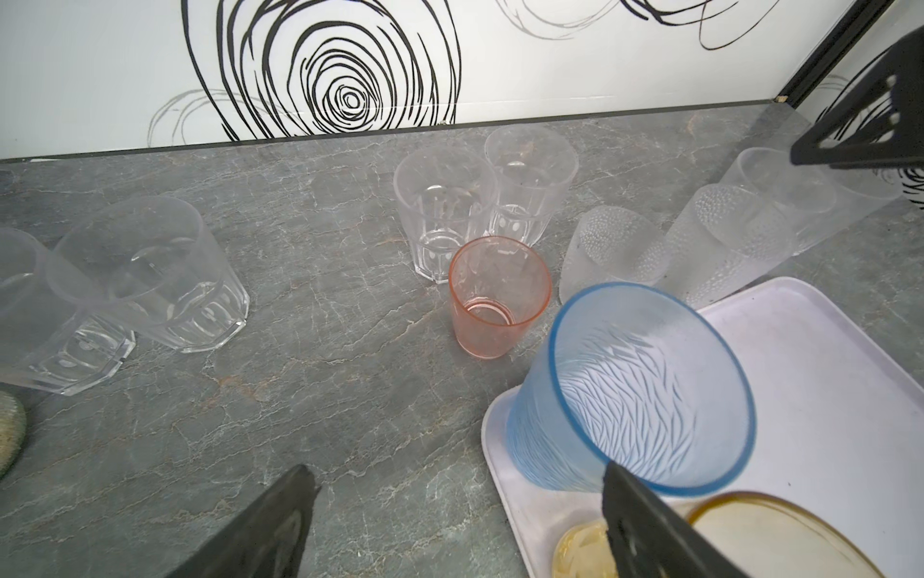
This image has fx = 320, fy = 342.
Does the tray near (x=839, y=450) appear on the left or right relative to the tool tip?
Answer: right
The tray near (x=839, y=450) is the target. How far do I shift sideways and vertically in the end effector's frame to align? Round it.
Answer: 31 centimeters to the right, then 14 centimeters down
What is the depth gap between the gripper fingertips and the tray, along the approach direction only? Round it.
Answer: around 12 centimeters
